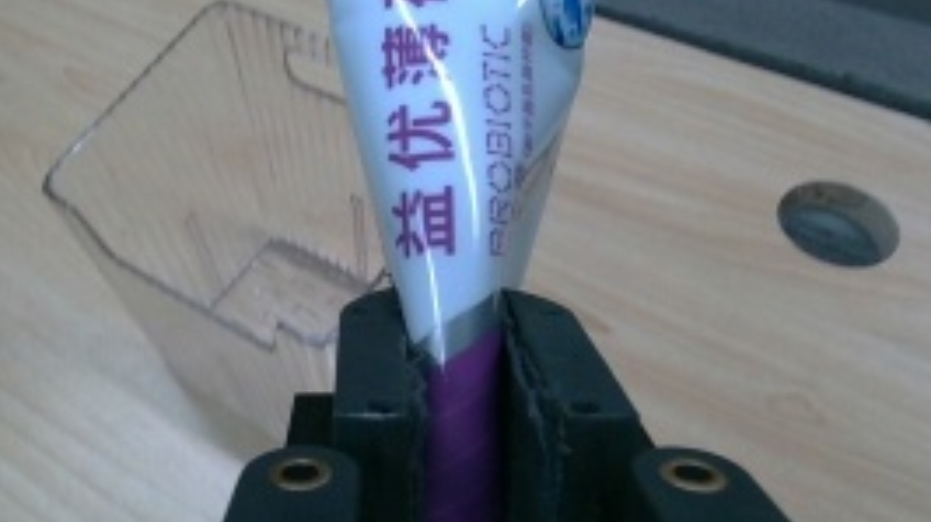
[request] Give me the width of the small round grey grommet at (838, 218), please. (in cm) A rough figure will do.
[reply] 5 cm
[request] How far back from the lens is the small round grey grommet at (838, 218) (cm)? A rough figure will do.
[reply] 34 cm
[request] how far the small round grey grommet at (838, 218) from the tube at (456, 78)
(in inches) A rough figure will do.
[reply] 12 in
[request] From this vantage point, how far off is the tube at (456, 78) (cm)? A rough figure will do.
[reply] 9 cm
